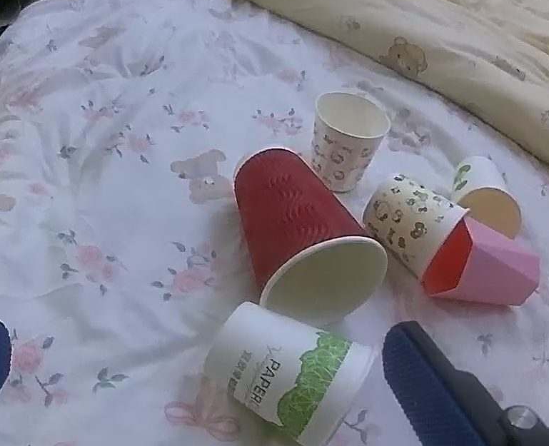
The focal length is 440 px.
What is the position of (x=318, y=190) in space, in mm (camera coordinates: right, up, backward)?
(31, 22, -306)

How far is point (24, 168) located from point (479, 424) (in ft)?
1.26

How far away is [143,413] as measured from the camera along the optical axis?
0.24 metres

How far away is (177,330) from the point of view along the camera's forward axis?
28.4 cm

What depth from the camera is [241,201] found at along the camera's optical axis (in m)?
0.33

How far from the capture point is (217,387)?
26.3cm

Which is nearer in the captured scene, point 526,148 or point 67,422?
point 67,422

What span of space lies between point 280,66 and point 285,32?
103 millimetres

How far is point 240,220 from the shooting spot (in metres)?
0.36

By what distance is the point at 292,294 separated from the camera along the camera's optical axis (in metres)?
0.28

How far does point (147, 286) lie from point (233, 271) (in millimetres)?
65

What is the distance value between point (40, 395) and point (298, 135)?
0.35 metres

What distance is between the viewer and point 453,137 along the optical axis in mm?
481

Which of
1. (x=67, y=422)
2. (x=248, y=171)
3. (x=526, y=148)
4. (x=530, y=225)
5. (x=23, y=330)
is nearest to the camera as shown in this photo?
(x=67, y=422)

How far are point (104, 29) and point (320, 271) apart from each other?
45.9 cm

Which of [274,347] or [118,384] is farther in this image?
[118,384]

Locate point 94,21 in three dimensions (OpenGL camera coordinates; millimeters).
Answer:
(-244, 283, -531)

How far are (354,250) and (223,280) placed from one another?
0.337 feet

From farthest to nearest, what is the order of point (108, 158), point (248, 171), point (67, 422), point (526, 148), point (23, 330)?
1. point (526, 148)
2. point (108, 158)
3. point (248, 171)
4. point (23, 330)
5. point (67, 422)

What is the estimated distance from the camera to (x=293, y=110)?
48.5 centimetres

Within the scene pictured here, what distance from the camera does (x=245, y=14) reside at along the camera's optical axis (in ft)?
2.12

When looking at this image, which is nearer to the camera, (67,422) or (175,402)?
(67,422)

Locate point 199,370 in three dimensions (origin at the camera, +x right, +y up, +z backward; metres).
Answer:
(-0.046, -0.095, -0.269)
